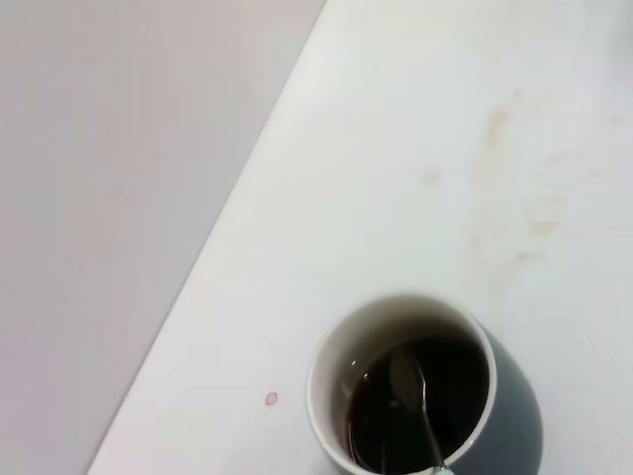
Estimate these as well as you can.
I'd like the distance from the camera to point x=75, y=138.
It's about 14.4 in away.

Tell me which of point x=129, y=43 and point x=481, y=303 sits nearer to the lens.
point x=481, y=303

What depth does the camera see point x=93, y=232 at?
15.2 in or so.

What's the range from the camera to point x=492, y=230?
About 14.0 in from the camera.

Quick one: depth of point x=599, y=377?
Roughly 11.3 in.

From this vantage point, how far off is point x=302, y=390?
That's 14.7 in.

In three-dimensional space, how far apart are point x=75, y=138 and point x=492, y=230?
Estimated: 10.1 in.

